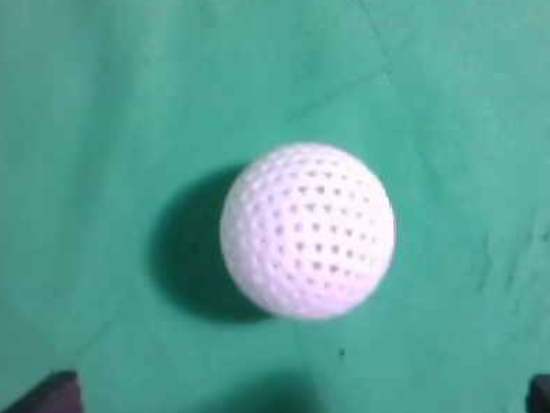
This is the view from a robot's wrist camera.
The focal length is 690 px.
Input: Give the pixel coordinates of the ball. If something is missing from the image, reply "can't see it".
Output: (309,231)
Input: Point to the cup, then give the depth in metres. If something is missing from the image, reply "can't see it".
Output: can't see it
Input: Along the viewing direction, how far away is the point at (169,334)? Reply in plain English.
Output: 0.190 m from the camera.
